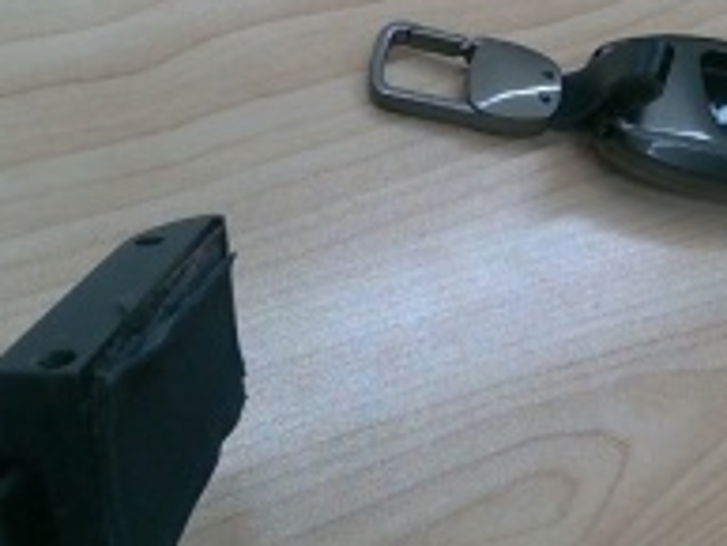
[request] I need to know: is the point at (318, 231) over 7.2 cm from the camera? Reply YES or NO.
[reply] YES
[request] Give me the depth of the point at (239, 182). (Unit: centimetres) A rough figure will do.
[reply] 17 cm
[request] The point at (442, 13) or the point at (465, 374): which one is farther away from the camera?
[reply] The point at (442, 13)
